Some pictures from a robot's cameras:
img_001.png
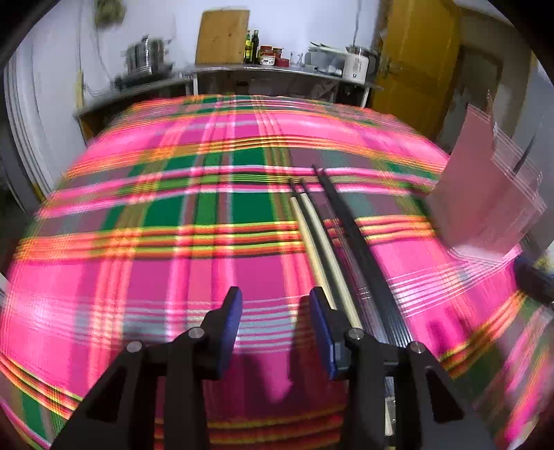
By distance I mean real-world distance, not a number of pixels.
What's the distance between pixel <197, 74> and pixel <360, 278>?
about 45.7 inches
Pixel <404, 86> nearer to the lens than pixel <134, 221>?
no
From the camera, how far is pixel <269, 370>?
about 3.9 inches
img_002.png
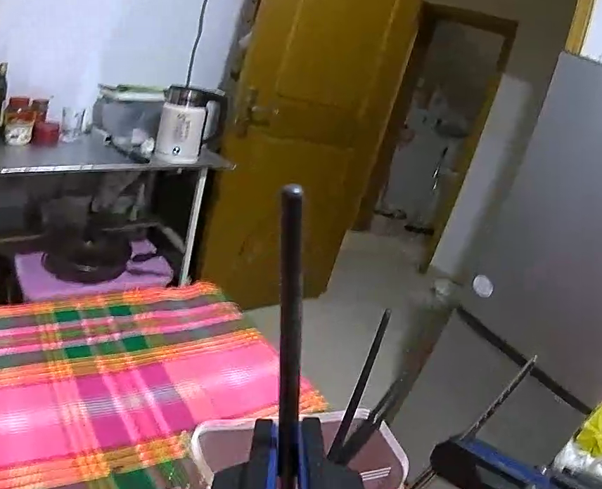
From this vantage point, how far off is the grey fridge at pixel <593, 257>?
about 33.6 inches
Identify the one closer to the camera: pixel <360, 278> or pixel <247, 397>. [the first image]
pixel <247, 397>
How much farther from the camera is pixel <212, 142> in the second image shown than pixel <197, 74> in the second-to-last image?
27.1 inches
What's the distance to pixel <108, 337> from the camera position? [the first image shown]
about 3.7 inches
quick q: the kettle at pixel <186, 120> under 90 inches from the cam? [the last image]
yes
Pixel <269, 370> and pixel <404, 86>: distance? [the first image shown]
about 69.3 inches
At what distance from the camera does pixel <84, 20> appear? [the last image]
about 49.7 inches
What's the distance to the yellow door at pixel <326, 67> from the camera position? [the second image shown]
about 64.0 inches
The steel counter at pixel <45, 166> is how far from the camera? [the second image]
about 40.5 inches
